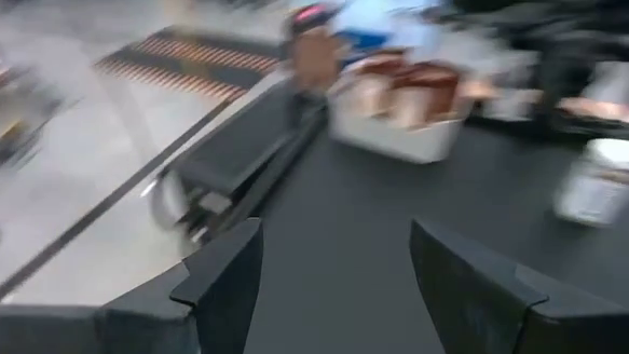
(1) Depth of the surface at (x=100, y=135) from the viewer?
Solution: 2.11 meters
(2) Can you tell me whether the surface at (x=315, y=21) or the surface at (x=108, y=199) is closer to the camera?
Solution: the surface at (x=108, y=199)
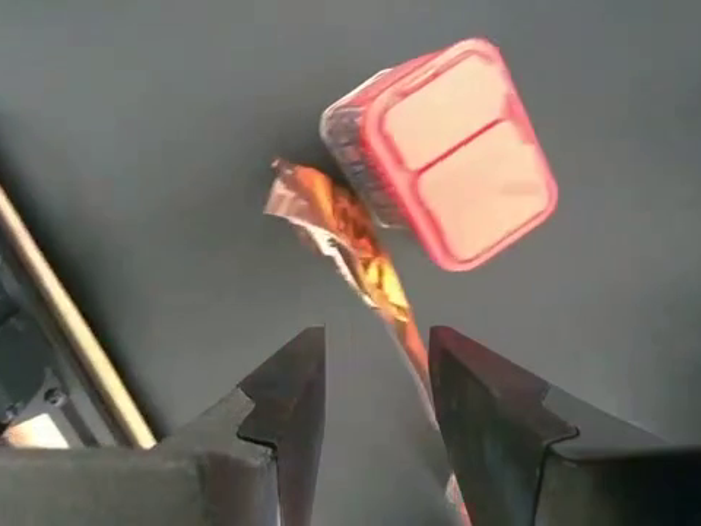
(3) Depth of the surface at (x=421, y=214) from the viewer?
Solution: 0.15 meters
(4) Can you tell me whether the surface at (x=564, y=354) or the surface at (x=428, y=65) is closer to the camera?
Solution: the surface at (x=428, y=65)
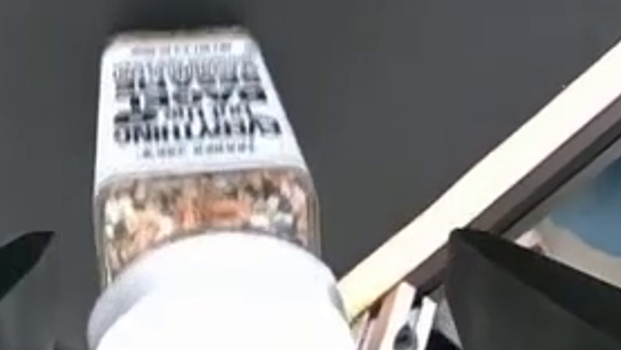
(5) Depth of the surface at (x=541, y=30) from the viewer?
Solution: 0.22 meters
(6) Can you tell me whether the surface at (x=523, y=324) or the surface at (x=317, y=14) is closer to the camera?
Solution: the surface at (x=523, y=324)
